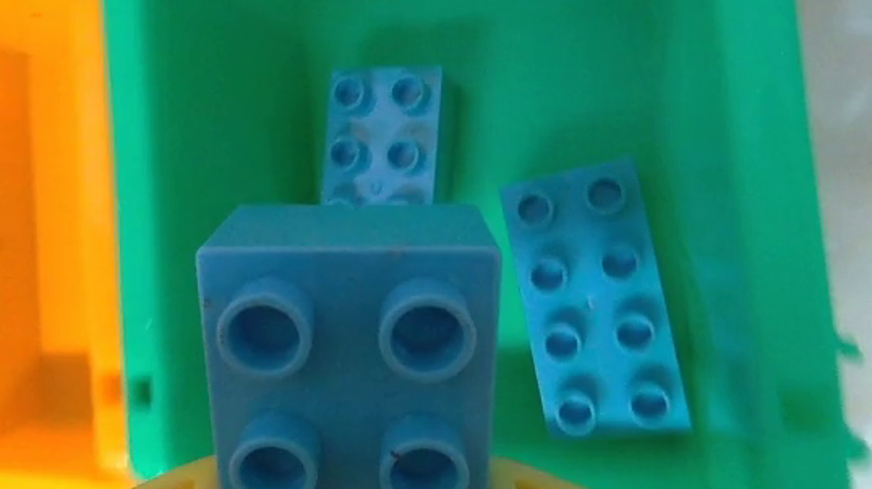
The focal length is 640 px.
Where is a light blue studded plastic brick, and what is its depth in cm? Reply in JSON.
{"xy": [606, 368], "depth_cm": 14.6}
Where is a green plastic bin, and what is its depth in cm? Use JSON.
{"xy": [600, 2], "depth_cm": 16.6}
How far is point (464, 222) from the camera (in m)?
0.070
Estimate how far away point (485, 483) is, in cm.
6.8
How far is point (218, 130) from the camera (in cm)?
15.0
